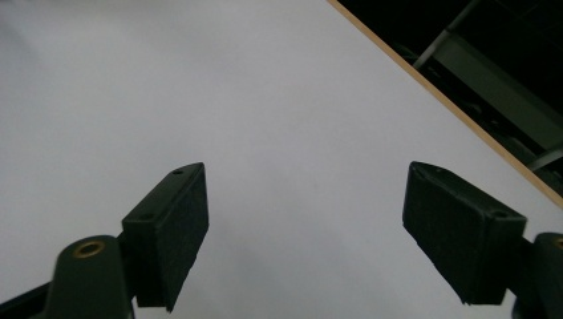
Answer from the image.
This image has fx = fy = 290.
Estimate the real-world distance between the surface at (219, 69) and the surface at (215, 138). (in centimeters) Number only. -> 7.8
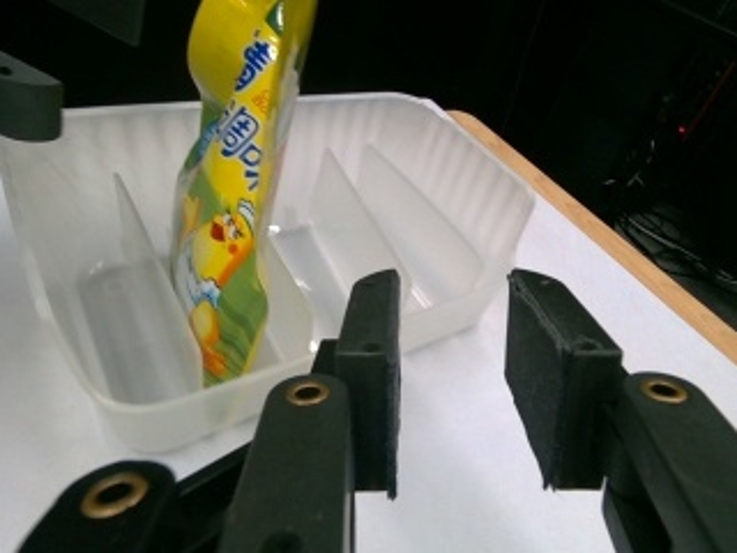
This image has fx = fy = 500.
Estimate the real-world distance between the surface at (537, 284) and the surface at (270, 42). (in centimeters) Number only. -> 14.9
